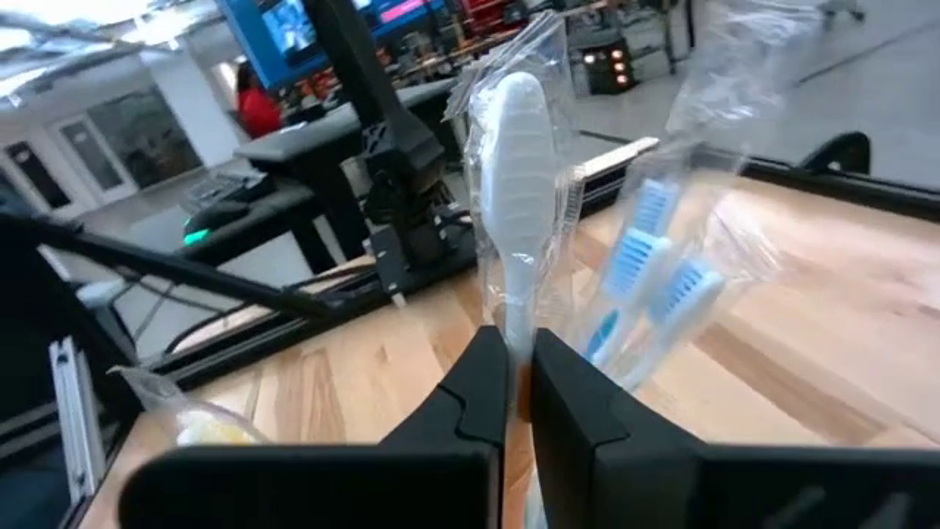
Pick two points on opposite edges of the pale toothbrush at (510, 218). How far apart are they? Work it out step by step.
Physical size ~ 1.5 cm
Endpoints: (482, 217), (554, 220)
Size in pixels = sqrt((554 - 482)**2 + (220 - 217)**2) = 72 px
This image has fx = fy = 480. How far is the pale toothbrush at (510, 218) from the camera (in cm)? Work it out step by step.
Distance = focal length * physical size / size in pixels = 480 * 1.5 / 72 = 10.0 cm
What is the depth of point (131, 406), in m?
0.505
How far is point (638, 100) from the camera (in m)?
4.270
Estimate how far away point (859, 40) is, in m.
3.701
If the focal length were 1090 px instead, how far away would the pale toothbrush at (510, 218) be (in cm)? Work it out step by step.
Distance = focal length * physical size / size in pixels = 1090 * 1.5 / 72 = 22.7 cm
